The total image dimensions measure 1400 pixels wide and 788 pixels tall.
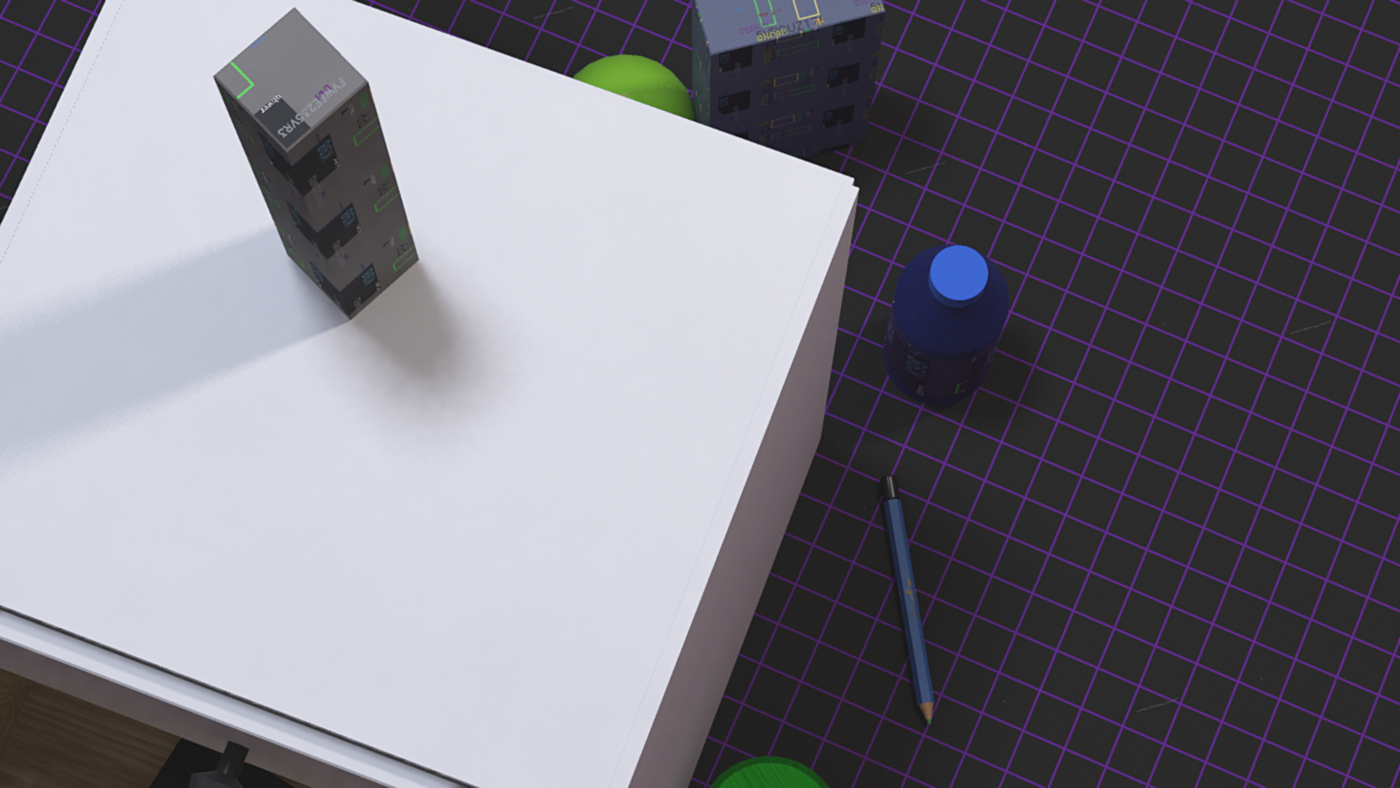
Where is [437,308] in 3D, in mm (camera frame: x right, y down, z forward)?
(-112, -36, 1259)

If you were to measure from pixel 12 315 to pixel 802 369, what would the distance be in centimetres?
34.6

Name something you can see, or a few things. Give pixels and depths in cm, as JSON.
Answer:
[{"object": "box", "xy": [787, 71], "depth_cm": 158.0}]

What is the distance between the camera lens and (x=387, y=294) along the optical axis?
1.260 metres

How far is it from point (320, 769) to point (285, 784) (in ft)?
0.735

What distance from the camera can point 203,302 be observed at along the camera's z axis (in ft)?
4.131

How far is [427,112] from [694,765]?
18.56 inches

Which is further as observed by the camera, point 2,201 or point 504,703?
point 2,201

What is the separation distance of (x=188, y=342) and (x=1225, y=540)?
0.658 m

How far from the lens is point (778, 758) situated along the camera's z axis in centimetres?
151.5

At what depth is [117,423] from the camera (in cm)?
124.5

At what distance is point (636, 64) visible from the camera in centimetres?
166.1

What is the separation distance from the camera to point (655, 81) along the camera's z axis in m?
1.656

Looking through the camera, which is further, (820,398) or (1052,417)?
(1052,417)

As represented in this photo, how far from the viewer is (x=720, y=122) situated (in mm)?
1626

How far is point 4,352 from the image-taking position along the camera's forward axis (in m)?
1.253

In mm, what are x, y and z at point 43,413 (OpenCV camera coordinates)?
(-276, 8, 1246)

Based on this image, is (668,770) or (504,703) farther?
(668,770)
